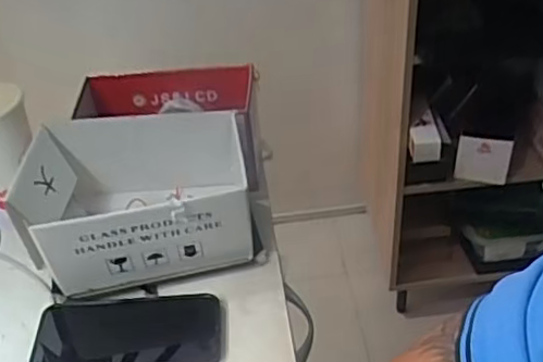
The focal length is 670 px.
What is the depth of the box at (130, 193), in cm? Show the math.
Edge pixels: (6, 204), (250, 204)
Actual size ≈ 21.5 cm
Apparent size = 250 - 6 = 244 px
Distance from the camera = focal length × actual size / apparent size = 670 × 21.5 / 244 = 59.0 cm
